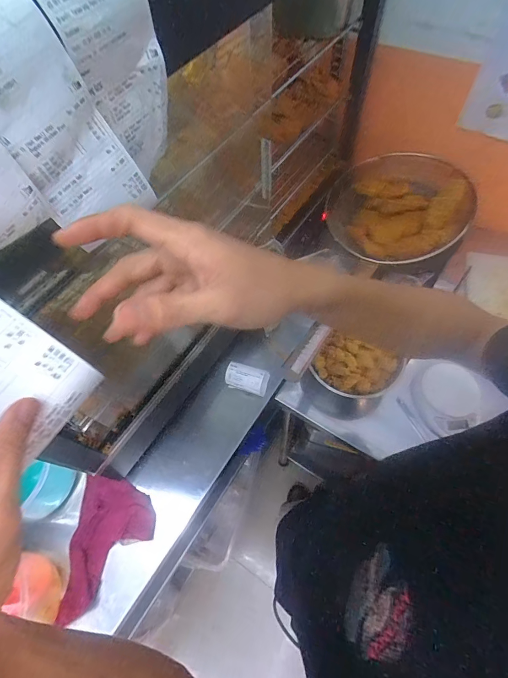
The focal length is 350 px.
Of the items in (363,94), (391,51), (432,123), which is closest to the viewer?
(391,51)

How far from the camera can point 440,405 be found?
73.3 cm

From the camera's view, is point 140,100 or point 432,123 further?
point 432,123

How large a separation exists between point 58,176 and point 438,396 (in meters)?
0.749

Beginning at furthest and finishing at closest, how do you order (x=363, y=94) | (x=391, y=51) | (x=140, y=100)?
(x=363, y=94) → (x=391, y=51) → (x=140, y=100)

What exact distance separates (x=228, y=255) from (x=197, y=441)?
2.039 feet

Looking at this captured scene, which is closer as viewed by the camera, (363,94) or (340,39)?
(340,39)

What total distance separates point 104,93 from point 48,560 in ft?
2.472

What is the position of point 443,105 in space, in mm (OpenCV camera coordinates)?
(488, -601, 899)

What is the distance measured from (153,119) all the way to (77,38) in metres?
0.086

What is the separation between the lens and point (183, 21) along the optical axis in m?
0.490

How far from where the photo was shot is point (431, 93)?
84.5 centimetres

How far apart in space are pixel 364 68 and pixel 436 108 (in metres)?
0.319

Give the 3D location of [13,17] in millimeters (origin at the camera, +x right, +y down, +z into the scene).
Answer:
(-136, -182, 198)

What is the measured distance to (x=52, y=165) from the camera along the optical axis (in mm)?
248

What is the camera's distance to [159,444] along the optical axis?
0.754m

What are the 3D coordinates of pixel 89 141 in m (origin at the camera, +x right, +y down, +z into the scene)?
(-0.122, -0.146, 0.259)

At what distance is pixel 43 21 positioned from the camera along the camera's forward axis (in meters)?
0.208

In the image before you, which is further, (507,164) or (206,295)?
(507,164)

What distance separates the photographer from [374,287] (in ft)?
0.992

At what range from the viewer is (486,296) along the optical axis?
88.3cm

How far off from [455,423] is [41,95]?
796 millimetres

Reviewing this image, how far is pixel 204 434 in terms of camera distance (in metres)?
0.772
